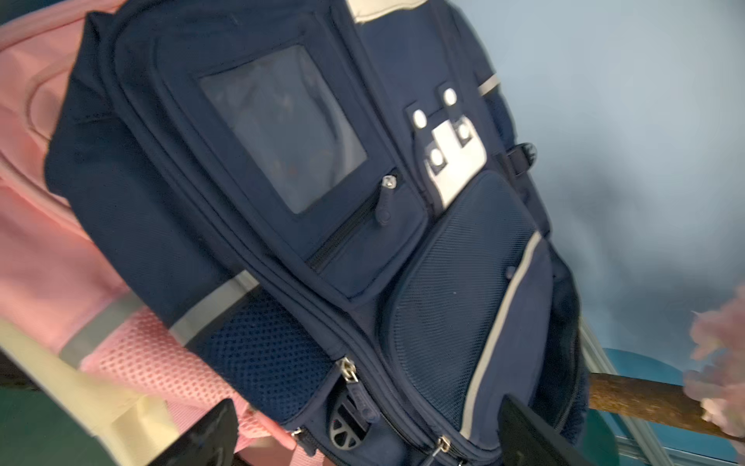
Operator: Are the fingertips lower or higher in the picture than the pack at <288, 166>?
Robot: Lower
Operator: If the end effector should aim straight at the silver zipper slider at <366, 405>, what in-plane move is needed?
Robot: Left 0.1 inches; down 2.4 inches
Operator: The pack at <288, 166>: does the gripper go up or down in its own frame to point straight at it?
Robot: Up
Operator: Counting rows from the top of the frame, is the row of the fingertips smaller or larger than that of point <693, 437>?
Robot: Smaller
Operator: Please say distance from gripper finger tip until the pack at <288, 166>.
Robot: Roughly 4.7 inches
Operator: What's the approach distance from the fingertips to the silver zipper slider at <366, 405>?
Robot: Roughly 1.3 inches
